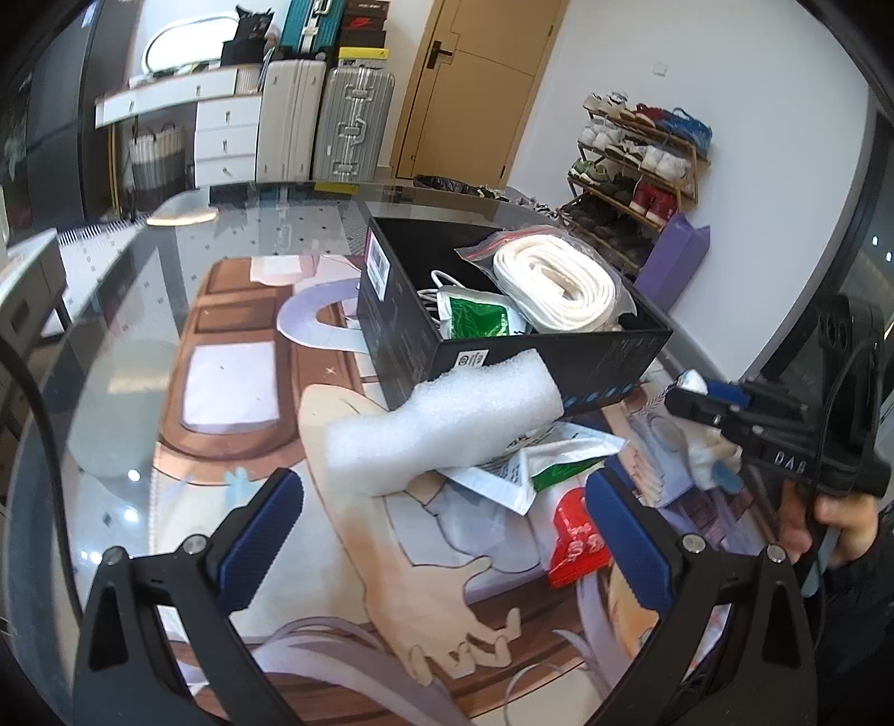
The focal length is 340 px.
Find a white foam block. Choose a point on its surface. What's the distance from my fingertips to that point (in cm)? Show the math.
Where the fingertips would meet: pixel (444, 461), depth ≈ 13.1 cm
White foam block: pixel (461, 419), depth ≈ 11.8 cm
Forward = object depth - fingertip depth = 11.8 - 13.1 = -1.3 cm
Right of the fingertips ≈ 0.6 cm
Down from the fingertips ≈ -1.8 cm
Total distance = √(forward² + right² + down²) = √((-1.3)² + 0.6² + (-1.8)²) = 2.3 cm
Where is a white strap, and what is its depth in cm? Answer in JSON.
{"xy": [563, 291], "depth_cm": 17.6}
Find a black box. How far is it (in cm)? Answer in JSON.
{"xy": [594, 369], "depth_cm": 17.9}
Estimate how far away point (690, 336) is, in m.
1.336
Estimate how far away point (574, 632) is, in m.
0.115
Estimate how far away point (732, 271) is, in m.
1.069
